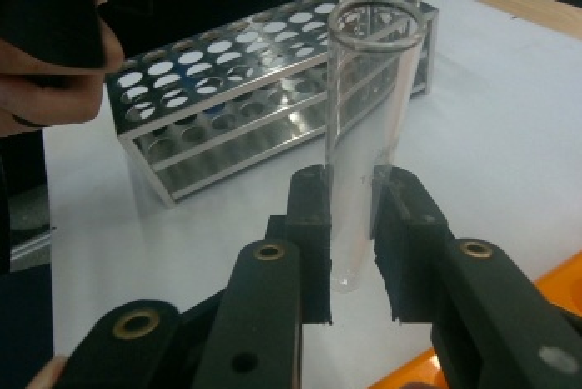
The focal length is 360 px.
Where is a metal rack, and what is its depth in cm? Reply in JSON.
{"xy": [217, 95], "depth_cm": 23.5}
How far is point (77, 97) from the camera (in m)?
0.170
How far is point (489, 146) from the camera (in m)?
0.273
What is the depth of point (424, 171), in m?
0.265
